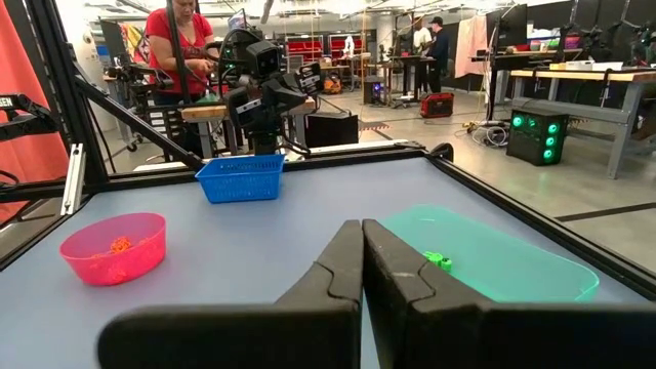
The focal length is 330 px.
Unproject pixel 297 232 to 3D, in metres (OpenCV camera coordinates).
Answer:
(-0.042, 0.071, 0.483)

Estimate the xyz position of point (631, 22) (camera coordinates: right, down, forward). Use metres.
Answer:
(2.964, -1.564, 3.211)

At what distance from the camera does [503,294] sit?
33.8cm

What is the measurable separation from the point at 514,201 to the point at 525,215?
0.133ft

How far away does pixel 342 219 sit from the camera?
0.52 meters

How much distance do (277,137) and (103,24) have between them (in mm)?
4518

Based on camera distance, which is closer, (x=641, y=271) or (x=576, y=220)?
(x=641, y=271)

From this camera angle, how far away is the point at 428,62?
5.02 m

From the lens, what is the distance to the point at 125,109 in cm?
69.4

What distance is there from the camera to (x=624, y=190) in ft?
8.55

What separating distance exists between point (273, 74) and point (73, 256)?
15.62 inches

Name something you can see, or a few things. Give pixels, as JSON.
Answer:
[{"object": "Halloween trinkets", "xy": [436, 259]}]

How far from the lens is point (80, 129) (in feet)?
2.19

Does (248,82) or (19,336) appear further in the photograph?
(248,82)

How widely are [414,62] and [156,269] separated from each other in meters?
5.32

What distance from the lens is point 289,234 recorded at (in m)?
0.48

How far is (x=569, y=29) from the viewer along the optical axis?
131.41 inches

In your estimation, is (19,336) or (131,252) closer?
(19,336)
